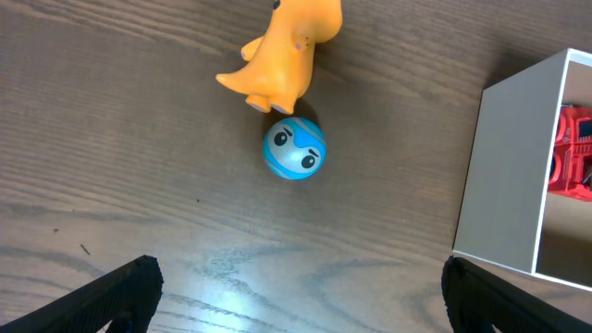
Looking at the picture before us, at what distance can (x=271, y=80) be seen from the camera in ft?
0.864

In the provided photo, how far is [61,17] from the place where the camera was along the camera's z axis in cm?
31.0

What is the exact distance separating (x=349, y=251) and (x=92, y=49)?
340 mm

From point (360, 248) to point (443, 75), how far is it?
21.5 cm

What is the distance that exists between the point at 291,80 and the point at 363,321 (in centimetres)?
25.0

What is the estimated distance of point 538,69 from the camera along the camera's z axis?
26.5 centimetres

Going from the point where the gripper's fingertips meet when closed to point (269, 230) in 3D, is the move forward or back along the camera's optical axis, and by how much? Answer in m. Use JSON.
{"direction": "forward", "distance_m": 0.212}

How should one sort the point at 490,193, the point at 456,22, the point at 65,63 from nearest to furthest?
the point at 490,193 < the point at 65,63 < the point at 456,22

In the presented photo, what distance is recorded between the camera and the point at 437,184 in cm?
32.6

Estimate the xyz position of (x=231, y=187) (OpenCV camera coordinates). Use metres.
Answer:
(-0.068, 0.021, 0.308)

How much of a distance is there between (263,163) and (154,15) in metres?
0.197

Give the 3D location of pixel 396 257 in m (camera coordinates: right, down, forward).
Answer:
(0.103, 0.096, 0.315)

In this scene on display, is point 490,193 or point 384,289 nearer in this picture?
point 490,193

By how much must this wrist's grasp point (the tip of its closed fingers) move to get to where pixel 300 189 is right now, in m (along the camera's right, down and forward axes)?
(0.003, -0.011, 0.218)

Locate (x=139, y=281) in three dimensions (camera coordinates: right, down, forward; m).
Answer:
(-0.045, 0.033, 0.085)

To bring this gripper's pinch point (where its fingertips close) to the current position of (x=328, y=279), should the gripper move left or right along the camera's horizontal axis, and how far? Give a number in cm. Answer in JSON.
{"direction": "right", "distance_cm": 3.2}

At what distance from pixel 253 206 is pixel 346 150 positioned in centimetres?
11.4

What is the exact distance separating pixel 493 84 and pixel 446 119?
7.3 cm

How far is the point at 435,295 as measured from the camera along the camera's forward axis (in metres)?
0.315

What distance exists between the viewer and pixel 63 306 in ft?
0.207

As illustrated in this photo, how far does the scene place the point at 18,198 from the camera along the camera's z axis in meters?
0.291

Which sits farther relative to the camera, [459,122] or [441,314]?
[459,122]

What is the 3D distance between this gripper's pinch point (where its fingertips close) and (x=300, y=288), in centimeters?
22.8

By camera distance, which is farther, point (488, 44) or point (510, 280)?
point (488, 44)

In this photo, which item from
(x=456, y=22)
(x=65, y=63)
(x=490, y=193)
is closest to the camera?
(x=490, y=193)

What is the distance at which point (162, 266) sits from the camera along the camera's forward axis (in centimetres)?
29.6

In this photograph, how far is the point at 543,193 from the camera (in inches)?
8.78
